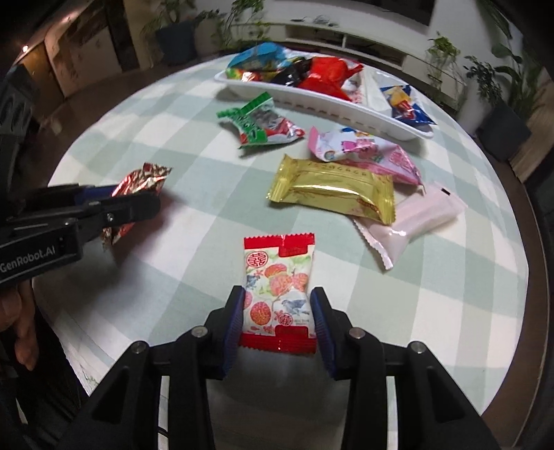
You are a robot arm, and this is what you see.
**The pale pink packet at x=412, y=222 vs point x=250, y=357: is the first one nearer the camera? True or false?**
False.

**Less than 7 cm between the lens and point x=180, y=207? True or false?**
False.

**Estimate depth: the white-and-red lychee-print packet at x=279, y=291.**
The white-and-red lychee-print packet at x=279, y=291 sits about 10.9 cm away.

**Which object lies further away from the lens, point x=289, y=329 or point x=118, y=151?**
Point x=118, y=151 is more distant.

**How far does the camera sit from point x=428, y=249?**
Around 13.7 cm.

